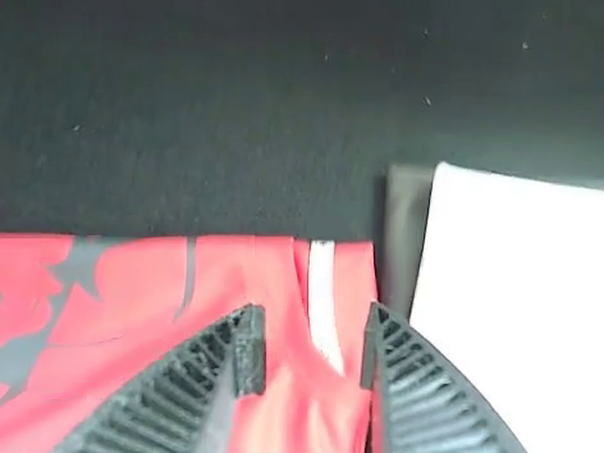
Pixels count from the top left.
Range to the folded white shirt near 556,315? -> 27 cm.
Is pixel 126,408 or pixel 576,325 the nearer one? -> That's pixel 126,408.
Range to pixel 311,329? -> About 27 cm from the camera.
